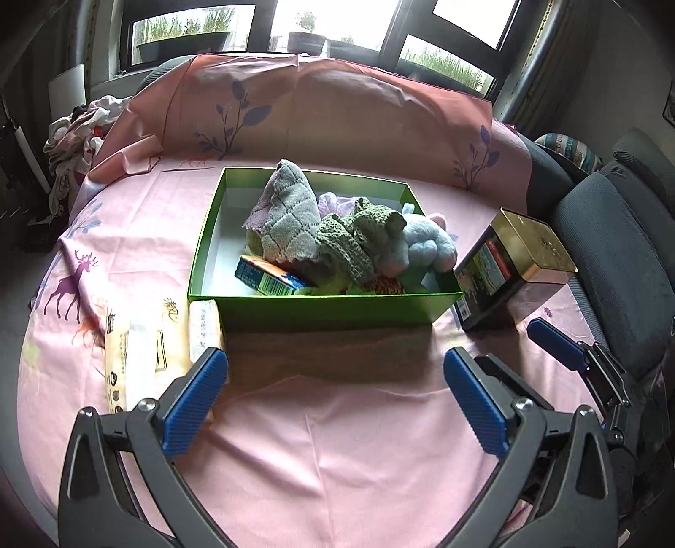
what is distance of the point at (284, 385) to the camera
22.9 cm
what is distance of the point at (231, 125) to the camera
44.4 cm
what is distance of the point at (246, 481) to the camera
16.0 cm
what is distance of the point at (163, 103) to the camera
35.5 cm
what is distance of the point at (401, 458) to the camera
20.1 cm
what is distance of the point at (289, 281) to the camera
23.0 cm
